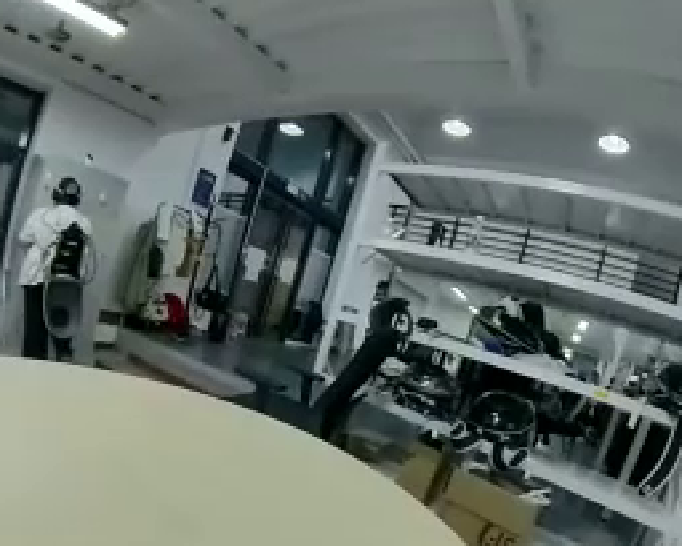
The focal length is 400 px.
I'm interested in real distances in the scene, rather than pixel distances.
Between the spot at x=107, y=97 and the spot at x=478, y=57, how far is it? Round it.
I'd say 351 cm.
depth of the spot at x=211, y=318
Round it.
Depth: 525 cm.
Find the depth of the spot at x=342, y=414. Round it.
Close to 159 cm.
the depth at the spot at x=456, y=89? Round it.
Approximately 281 cm.
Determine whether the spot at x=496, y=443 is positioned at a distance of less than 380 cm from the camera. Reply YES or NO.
YES
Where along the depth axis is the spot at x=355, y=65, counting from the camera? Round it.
Somewhere near 315 cm.
